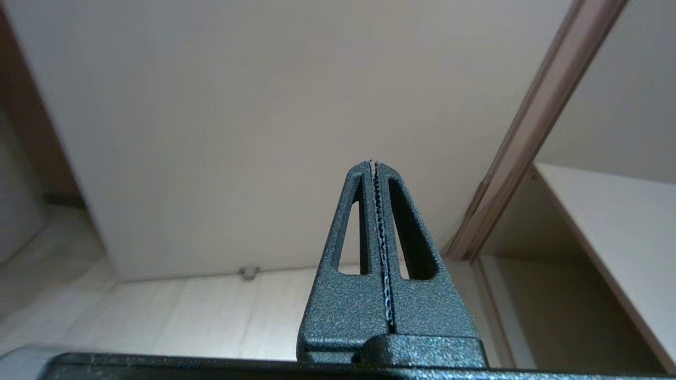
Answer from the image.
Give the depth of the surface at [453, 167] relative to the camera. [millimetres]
787mm, roughly.
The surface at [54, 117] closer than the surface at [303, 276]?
yes
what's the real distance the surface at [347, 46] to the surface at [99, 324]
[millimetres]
Estimated: 831mm.
